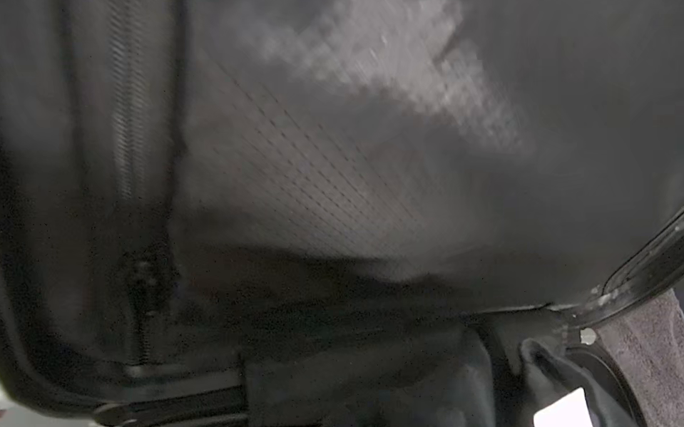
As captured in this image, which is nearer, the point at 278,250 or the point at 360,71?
the point at 360,71

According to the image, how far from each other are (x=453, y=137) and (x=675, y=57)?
8.6 centimetres

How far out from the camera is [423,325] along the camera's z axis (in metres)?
0.269

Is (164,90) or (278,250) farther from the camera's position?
(278,250)

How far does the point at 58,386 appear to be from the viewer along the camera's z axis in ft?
0.640

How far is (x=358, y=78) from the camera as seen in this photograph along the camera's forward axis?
146mm

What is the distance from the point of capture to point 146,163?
0.154 m

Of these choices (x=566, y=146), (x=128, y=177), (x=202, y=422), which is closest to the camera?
(x=128, y=177)

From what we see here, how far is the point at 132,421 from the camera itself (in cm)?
20.6

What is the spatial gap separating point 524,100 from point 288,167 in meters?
0.084

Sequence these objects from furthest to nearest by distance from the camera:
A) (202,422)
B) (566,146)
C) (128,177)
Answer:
(202,422)
(566,146)
(128,177)

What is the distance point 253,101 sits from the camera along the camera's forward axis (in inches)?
5.74

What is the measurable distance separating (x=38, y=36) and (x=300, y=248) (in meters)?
0.107

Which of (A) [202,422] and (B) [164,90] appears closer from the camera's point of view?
(B) [164,90]

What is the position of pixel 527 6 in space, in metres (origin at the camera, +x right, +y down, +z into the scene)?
(0.055, -0.056, 0.138)

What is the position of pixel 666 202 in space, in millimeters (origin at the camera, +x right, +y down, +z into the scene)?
(183, -6, 245)

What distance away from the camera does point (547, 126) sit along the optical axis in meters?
0.176

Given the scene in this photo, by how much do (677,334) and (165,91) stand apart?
0.565 m

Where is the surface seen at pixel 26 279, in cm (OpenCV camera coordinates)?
(-9.5, 2.0, 16.7)

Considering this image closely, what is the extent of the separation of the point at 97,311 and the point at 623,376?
33.6cm

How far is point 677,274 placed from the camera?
0.292 metres

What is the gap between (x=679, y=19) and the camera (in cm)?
15.1

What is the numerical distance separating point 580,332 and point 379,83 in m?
0.266
